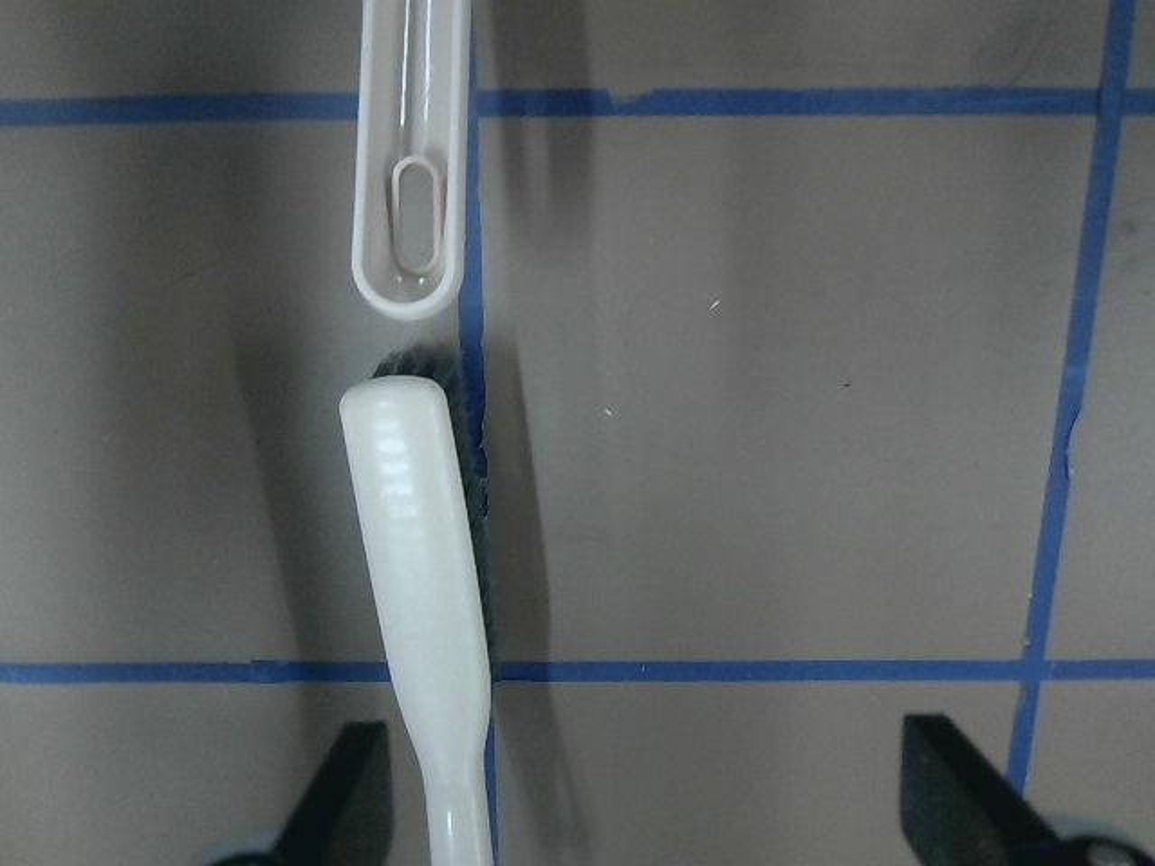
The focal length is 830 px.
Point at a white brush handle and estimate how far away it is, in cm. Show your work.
Location: (394, 415)
Endpoints: (382, 630), (480, 614)
Apparent span = sqrt((480 - 382)**2 + (630 - 614)**2) = 99 px
True span ~ 3.6 cm
Distance from the camera = focal length * true span / apparent span = 830 * 3.6 / 99 = 30.2 cm
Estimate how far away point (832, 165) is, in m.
0.318
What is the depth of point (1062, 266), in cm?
32.7
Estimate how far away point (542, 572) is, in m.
0.358
